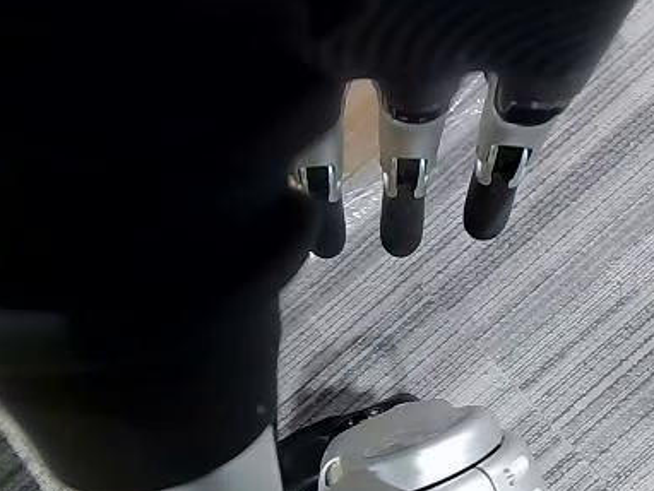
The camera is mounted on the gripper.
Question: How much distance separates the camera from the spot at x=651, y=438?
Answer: That's 0.468 m.

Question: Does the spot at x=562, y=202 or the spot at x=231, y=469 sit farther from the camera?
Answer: Probably the spot at x=562, y=202.

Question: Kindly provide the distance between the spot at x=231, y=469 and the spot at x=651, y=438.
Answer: About 0.547 m, straight-line.

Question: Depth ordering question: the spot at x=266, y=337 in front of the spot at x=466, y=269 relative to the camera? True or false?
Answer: True

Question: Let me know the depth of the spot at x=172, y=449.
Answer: That's 0.059 m.

